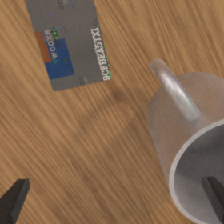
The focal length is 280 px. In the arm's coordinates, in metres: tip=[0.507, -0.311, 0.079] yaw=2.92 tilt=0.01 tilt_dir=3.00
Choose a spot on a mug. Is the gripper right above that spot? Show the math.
Mug: at (223, 150)
Where the gripper would land: (110, 94)
Offset right in the image ≈ 0.102 m
Offset up in the image ≈ -0.051 m
Image right, in the arm's axes = (cos(yaw), sin(yaw)) = (cos(2.92), sin(2.92)) = (-0.976, 0.220)
Image up, in the arm's axes = (-sin(yaw), cos(yaw)) = (-0.220, -0.976)
Move = offset right · image right + offset up · image up = 0.102 · (-0.976, 0.220) + (-0.051) · (-0.220, -0.976) = (-0.088, 0.072) m
Target = tip + move = (0.507, -0.311) + (-0.088, 0.072) = (0.419, -0.239) m
Length of the move = √((-0.088)² + 0.072²) = 0.114 m
Lined up (within 0.02 m)? 0.114 ≥ 0.02, so no
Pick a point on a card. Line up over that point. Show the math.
Card: at (69, 33)
Where the gripper would land: (110, 94)
Offset right in the image ≈ -0.034 m
Offset up in the image ≈ 0.054 m
Image right, in the arm's axes = (cos(yaw), sin(yaw)) = (cos(2.92), sin(2.92)) = (-0.976, 0.220)
Image up, in the arm's axes = (-sin(yaw), cos(yaw)) = (-0.220, -0.976)
Move = offset right · image right + offset up · image up = -0.034 · (-0.976, 0.220) + 0.054 · (-0.220, -0.976) = (0.021, -0.060) m
Target = tip + move = (0.507, -0.311) + (0.021, -0.060) = (0.528, -0.371) m
Length of the move = √(0.021² + (-0.060)²) = 0.064 m
Lined up before the move (within 0.02 m)? 0.064 ≥ 0.02, so no
